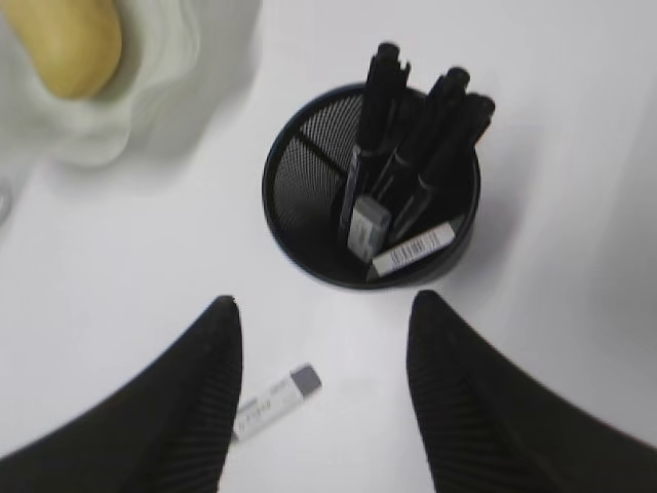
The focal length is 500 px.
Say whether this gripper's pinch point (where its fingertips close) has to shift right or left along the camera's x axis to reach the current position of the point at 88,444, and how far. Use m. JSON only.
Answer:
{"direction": "left", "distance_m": 0.030}

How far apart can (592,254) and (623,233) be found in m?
0.02

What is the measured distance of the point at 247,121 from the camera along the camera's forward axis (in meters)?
0.31

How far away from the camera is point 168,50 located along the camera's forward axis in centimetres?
33.1

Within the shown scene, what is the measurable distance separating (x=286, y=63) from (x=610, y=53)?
175 millimetres

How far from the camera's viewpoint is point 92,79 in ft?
1.02

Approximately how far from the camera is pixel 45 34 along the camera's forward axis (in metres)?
0.30

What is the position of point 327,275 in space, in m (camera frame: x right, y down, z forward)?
(-0.001, 0.020, 0.202)

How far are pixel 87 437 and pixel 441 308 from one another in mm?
70

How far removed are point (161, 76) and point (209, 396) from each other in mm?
285

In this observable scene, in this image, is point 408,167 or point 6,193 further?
point 6,193

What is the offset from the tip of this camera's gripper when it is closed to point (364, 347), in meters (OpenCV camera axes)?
(0.020, 0.041, 0.154)

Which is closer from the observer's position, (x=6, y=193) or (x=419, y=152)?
(x=419, y=152)

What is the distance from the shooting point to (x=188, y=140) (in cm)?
31.8

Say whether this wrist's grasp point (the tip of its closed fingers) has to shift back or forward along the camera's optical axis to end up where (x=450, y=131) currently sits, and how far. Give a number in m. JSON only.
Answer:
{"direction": "forward", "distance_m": 0.035}

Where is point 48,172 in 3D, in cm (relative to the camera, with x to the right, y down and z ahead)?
(-19.1, -3.7, 34.4)

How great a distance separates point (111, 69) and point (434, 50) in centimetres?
20.1

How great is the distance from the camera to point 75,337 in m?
0.32

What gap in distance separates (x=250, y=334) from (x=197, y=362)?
0.692 ft

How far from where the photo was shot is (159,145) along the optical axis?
323 millimetres

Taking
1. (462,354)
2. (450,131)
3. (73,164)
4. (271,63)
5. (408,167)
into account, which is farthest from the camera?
(73,164)

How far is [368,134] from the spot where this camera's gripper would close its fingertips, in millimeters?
84

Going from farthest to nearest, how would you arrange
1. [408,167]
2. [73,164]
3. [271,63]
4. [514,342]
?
1. [73,164]
2. [271,63]
3. [514,342]
4. [408,167]

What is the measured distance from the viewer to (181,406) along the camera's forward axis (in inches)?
2.99

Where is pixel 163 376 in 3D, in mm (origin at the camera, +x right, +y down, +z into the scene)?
(-27, 24, 83)

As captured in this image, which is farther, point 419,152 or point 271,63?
point 271,63

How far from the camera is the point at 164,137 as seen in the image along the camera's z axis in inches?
12.71
